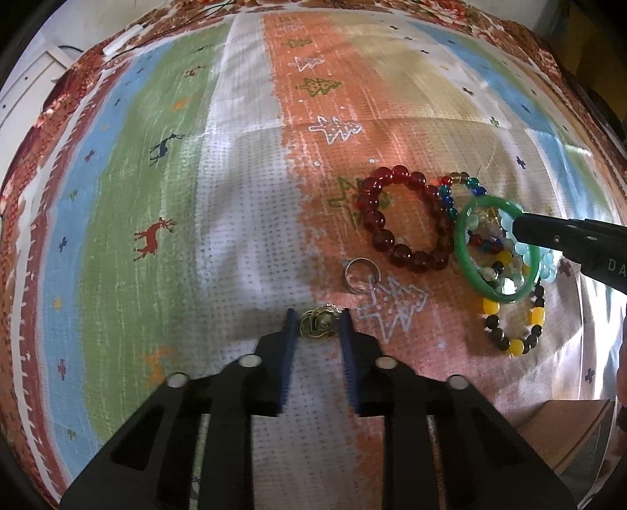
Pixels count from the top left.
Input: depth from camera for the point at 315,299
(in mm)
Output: 125 mm
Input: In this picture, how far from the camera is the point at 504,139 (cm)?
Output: 17.6 cm
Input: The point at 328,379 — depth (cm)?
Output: 11.1 cm
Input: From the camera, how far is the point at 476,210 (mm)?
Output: 148 mm
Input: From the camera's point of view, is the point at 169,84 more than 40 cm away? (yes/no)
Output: no
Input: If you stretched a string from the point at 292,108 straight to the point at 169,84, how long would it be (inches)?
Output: 7.5 in
